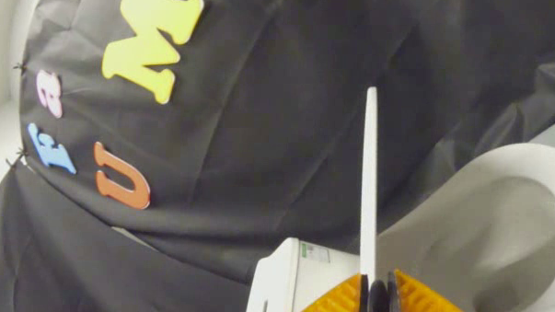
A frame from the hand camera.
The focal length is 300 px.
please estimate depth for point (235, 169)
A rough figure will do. about 115 cm
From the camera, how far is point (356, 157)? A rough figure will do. about 104 cm
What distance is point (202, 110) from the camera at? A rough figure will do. about 102 cm
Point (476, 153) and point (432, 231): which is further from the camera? point (476, 153)
